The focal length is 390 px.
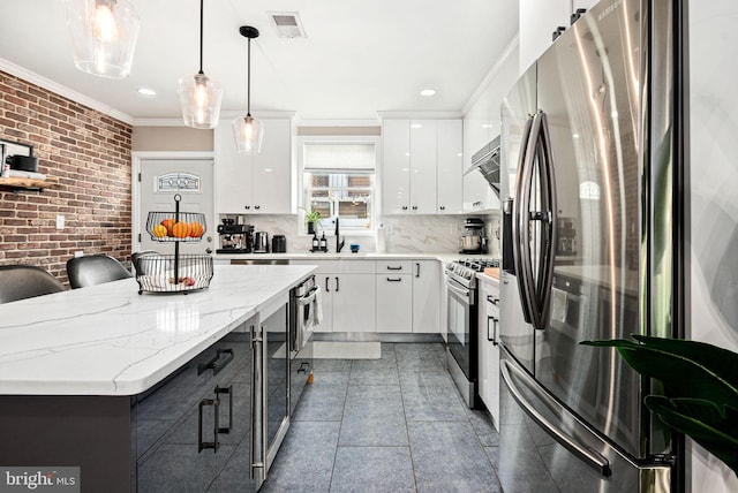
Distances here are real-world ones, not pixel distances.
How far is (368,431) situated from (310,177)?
329 cm

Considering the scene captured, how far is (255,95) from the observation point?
3891 mm

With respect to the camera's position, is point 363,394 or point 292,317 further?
point 363,394

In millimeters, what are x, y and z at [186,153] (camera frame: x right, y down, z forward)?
(-2193, -1114, 4691)

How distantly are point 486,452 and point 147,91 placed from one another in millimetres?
4184

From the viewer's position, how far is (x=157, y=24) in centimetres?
263

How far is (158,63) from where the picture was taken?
322 centimetres

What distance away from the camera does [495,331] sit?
215 cm

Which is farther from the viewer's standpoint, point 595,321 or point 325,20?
point 325,20

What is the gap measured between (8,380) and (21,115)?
3.76 metres

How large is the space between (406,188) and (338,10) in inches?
86.7

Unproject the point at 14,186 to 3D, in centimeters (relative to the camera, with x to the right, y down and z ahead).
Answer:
(-290, -50, 320)

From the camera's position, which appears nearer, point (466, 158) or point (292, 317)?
point (292, 317)

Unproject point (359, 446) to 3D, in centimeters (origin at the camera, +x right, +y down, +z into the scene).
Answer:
(-5, 107, 208)

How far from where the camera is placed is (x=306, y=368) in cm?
259

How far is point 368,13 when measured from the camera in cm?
248

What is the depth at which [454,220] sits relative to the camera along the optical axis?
15.4 feet

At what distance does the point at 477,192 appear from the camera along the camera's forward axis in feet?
12.4

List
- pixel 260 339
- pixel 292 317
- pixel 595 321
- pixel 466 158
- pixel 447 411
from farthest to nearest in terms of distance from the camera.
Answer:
1. pixel 466 158
2. pixel 447 411
3. pixel 292 317
4. pixel 260 339
5. pixel 595 321

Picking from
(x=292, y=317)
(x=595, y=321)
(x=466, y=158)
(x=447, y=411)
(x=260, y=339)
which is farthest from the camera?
(x=466, y=158)

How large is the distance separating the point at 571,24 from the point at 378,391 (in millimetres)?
2435

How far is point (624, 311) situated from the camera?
36.0 inches

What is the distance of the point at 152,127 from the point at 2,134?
5.45 feet
